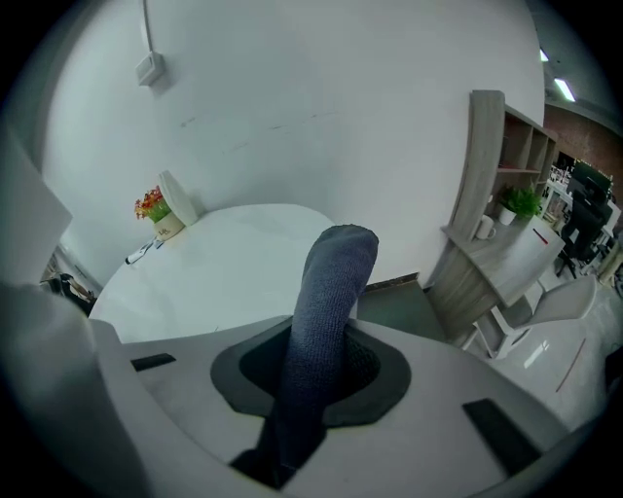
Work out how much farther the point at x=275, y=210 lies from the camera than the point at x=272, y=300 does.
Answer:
18.4 cm
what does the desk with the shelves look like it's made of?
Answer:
it looks like it's made of greyish wood or wood-effect board.
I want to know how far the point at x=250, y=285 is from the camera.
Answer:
18.3 cm
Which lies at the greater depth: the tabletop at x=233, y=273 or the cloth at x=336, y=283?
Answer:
the tabletop
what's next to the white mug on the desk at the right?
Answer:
a green potted plant is next to the mug.
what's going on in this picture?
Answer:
a gripper is holding up a rolled-looking piece of dark blue-grey fabric in an office-like room with a white table, a desk with shelves and some chairs.
